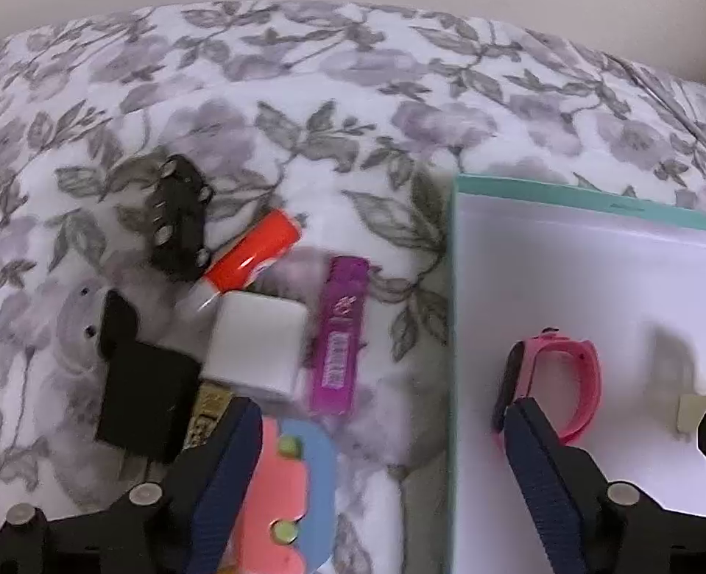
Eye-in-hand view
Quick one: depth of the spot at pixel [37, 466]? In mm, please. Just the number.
184
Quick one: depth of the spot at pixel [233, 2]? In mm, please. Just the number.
351
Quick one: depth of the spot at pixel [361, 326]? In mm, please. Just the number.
216
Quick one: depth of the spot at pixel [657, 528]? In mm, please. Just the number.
60
